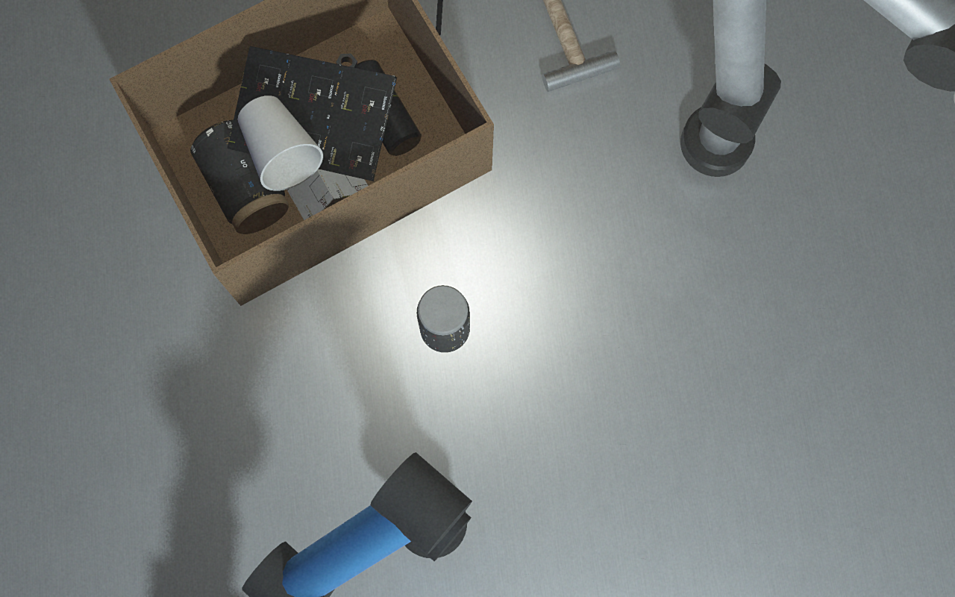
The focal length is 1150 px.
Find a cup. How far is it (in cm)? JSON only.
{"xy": [275, 137], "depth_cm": 143.5}
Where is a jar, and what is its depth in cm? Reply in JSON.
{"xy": [443, 319], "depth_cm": 146.1}
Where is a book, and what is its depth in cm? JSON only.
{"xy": [322, 107], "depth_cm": 151.6}
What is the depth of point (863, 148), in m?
1.645
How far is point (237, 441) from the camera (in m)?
1.544
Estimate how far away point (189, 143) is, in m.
1.642
